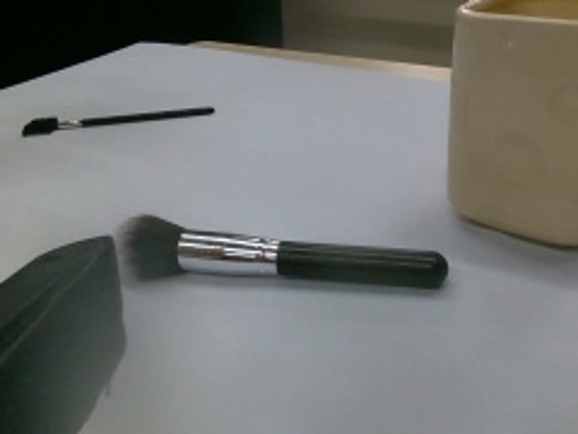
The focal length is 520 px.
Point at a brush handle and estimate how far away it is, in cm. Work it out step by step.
Pixel: (386, 266)
Opposite edges: (277, 258), (445, 271)
Span in pixels = √((445 - 277)² + (271 - 258)²) = 169 px
Physical span ≈ 7.8 cm
Distance = focal length × physical span / span in pixels = 520 × 7.8 / 169 = 24.0 cm
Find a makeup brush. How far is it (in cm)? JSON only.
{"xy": [167, 249], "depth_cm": 25.6}
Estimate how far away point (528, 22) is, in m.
0.211
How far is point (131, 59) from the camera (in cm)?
62.9
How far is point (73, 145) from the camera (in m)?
0.419
